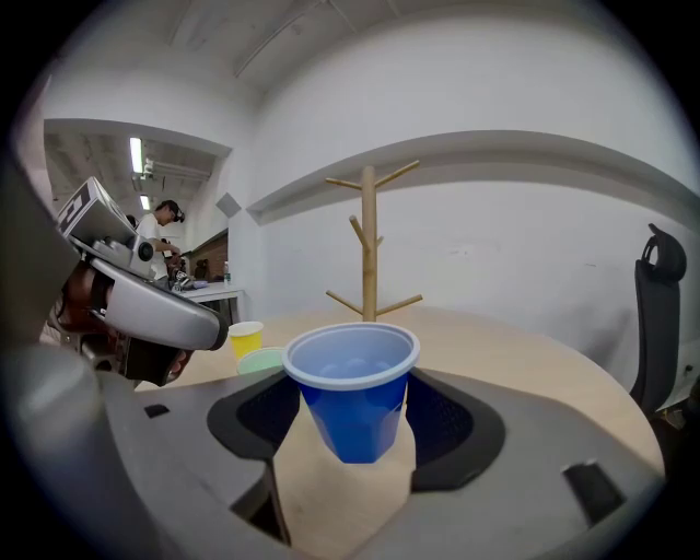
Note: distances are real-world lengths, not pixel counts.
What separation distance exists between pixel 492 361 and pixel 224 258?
2.96 m

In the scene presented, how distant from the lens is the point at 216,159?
7.244 feet

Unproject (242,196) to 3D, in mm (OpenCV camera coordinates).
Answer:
(-1007, -786, 1283)

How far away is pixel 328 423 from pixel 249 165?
77.53 inches

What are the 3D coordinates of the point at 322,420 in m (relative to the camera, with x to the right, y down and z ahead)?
(-0.017, 0.085, 0.081)

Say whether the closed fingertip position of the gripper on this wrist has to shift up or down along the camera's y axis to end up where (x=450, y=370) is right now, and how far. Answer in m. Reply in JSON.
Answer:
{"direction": "down", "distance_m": 0.116}

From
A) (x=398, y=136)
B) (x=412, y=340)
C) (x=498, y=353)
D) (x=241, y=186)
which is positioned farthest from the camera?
(x=241, y=186)

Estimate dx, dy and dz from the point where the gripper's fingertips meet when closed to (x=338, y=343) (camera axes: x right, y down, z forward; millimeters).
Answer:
(-2, -6, 11)

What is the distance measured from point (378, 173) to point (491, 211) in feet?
1.96

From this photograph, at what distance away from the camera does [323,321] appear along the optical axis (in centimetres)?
57.8

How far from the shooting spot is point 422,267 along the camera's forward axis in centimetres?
74.9

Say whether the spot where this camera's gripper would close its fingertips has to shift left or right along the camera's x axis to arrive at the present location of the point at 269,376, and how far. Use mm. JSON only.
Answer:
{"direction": "left", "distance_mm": 40}

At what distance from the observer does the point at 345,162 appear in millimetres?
764

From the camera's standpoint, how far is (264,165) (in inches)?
45.07

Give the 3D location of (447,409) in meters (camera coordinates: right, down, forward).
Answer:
(0.044, 0.059, 0.057)

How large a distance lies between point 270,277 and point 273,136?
126.0cm

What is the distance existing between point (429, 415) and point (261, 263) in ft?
5.57

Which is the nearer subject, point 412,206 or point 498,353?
point 498,353

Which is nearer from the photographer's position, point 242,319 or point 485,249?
point 485,249

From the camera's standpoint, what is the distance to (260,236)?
1.47 metres

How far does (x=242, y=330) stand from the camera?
305 millimetres

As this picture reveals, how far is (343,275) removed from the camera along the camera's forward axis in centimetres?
99.5

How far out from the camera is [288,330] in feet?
1.57

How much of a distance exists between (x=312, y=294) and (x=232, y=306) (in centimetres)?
93.7

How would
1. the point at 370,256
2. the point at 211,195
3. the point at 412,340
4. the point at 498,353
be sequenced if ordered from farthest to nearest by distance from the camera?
the point at 211,195 → the point at 498,353 → the point at 370,256 → the point at 412,340

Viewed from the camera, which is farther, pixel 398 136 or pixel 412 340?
pixel 398 136

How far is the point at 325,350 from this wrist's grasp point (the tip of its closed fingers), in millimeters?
14
